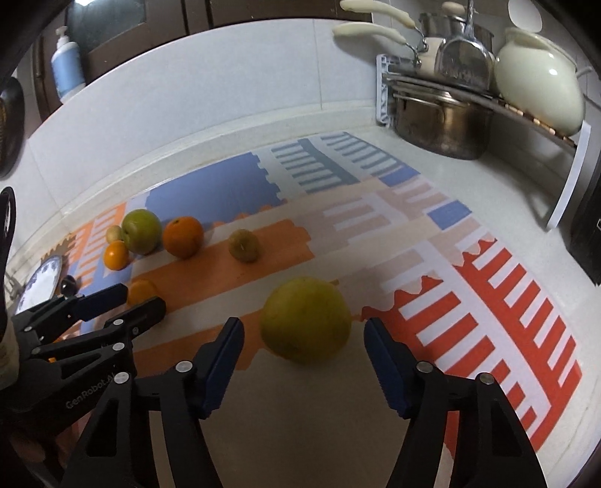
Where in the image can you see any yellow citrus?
<305, 318>
